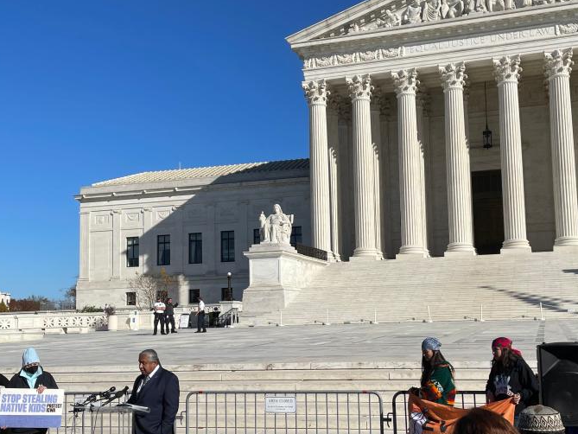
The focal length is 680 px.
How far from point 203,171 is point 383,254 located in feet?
81.3

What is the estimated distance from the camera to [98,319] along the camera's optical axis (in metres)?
40.7

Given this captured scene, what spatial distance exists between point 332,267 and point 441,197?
11.7 m

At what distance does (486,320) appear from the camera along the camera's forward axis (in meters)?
26.5

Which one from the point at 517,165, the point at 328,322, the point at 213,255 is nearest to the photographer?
the point at 328,322

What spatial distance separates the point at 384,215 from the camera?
45744 mm

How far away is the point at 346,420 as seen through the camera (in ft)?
32.1

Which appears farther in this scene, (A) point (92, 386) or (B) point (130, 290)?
(B) point (130, 290)

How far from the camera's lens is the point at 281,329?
27052 millimetres

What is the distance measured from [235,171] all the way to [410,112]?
2256cm

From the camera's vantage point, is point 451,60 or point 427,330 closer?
point 427,330

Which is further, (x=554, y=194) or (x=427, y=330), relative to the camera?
(x=554, y=194)

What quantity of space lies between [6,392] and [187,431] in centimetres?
211

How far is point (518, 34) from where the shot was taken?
128ft

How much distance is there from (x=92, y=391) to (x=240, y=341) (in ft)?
29.9

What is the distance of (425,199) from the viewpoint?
4444cm

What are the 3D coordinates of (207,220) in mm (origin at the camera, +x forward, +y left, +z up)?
(57054, 6677, -265)

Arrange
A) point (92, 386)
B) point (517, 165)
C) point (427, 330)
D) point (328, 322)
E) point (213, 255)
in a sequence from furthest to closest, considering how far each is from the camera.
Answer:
point (213, 255), point (517, 165), point (328, 322), point (427, 330), point (92, 386)

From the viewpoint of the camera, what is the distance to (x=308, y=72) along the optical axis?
1704 inches

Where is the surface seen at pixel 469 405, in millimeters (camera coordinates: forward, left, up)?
(9849, -2667, -2792)

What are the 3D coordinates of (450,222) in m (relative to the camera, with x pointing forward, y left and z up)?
(39.16, -9.39, -0.32)

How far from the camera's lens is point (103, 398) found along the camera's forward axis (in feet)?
24.3

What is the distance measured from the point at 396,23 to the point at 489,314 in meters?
21.5
